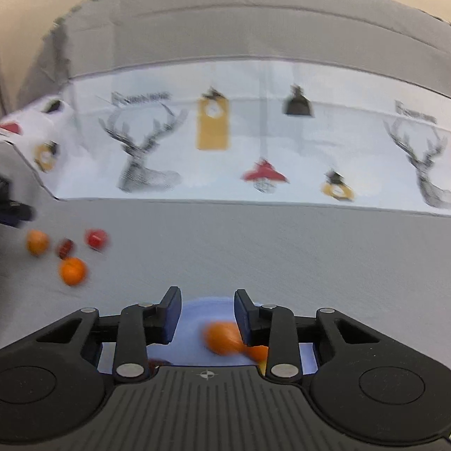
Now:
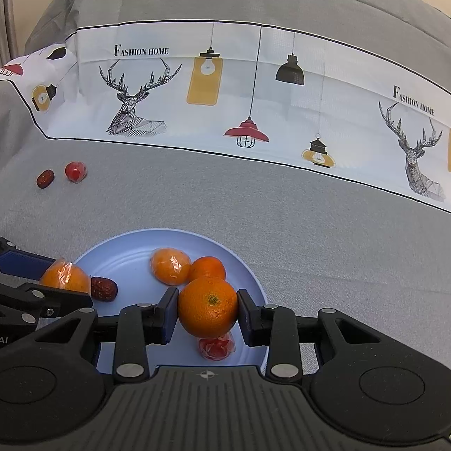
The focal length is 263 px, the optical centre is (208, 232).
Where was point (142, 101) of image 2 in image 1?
[150, 152]
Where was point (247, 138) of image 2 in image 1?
[264, 180]
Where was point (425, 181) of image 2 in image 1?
[437, 192]
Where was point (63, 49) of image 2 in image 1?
[58, 101]
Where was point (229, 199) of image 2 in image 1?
[263, 253]
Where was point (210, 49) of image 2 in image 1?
[213, 89]
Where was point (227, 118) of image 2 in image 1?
[242, 161]
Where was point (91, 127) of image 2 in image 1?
[100, 184]
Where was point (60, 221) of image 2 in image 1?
[91, 296]
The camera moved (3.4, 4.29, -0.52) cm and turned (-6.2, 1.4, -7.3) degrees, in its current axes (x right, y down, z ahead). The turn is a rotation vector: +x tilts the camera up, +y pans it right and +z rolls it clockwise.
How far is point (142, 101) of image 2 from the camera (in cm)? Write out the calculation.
Match in image 1: (150, 152)
Lens distortion: too large to triangulate
Depth ≈ 49.2 cm
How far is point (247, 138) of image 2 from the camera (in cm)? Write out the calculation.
Match in image 1: (264, 180)
Lens distortion: too large to triangulate
Depth ≈ 45.1 cm
